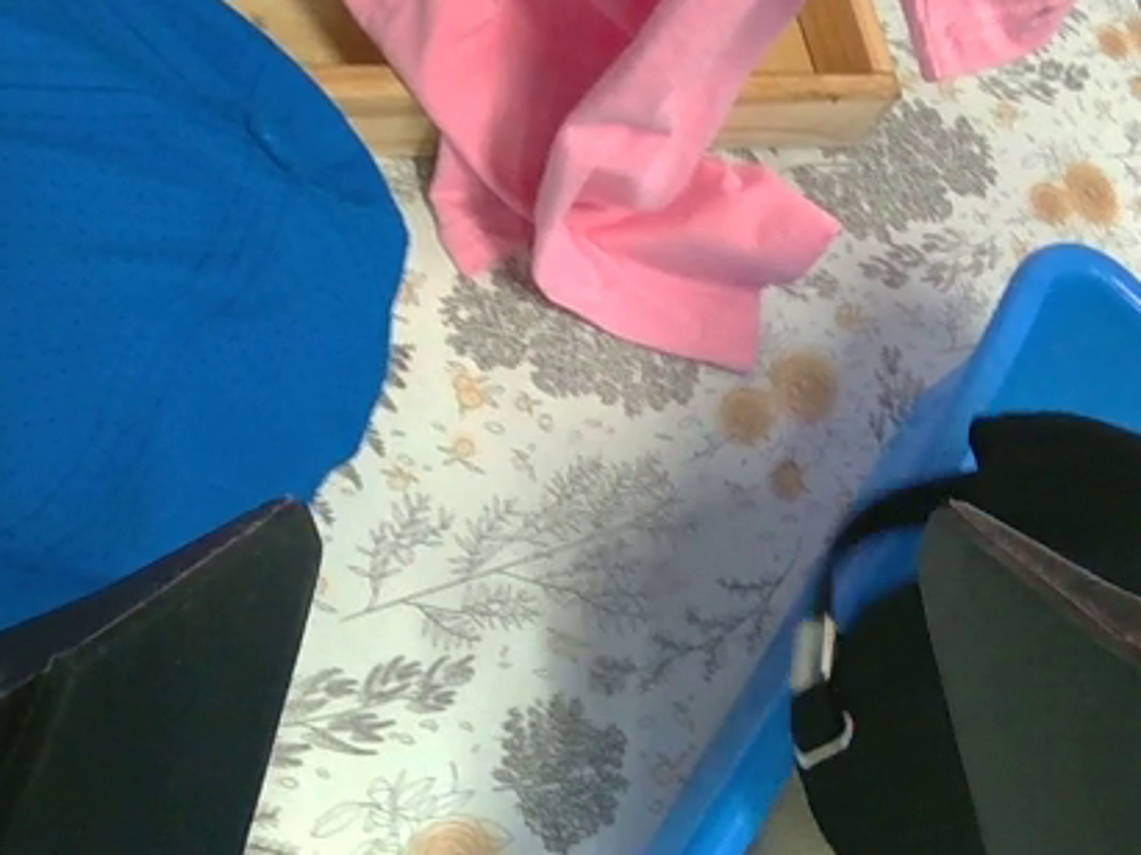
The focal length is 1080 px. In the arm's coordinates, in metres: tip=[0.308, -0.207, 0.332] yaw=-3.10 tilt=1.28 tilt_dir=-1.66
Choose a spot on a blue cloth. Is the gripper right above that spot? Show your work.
Blue cloth: pixel (76, 251)
Going straight down, the gripper lands at: (311, 712)
Error right in the picture ≈ -0.084 m
Error up in the picture ≈ 0.068 m
Picture right, in the arm's axes = (cos(yaw), sin(yaw)) = (cos(-3.10), sin(-3.10)) = (-0.999, -0.042)
Picture up, in the arm's axes = (-sin(yaw), cos(yaw)) = (0.042, -0.999)
Move = error right * picture right + error up * picture up = -0.084 * (-0.999, -0.042) + 0.068 * (0.042, -0.999) = (0.087, -0.064) m
New position = tip + move = (0.308, -0.207) + (0.087, -0.064) = (0.395, -0.271) m
Length of the move = sqrt(0.087^2 + (-0.064)^2) = 0.108 m
Lined up (within 0.02 m)? 0.108 >= 0.02, so no
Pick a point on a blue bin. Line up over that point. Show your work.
Blue bin: pixel (1084, 342)
Going straight down, the gripper lands at: (311, 712)
Error right in the picture ≈ 0.332 m
Error up in the picture ≈ 0.176 m
Picture right, in the arm's axes = (cos(yaw), sin(yaw)) = (cos(-3.10), sin(-3.10)) = (-0.999, -0.042)
Picture up, in the arm's axes = (-sin(yaw), cos(yaw)) = (0.042, -0.999)
Move = error right * picture right + error up * picture up = 0.332 * (-0.999, -0.042) + 0.176 * (0.042, -0.999) = (-0.324, -0.190) m
New position = tip + move = (0.308, -0.207) + (-0.324, -0.190) = (-0.016, -0.397) m
Length of the move = sqrt((-0.324)^2 + (-0.190)^2) = 0.376 m
Already lined up (within 0.02 m)? 0.376 >= 0.02, so no
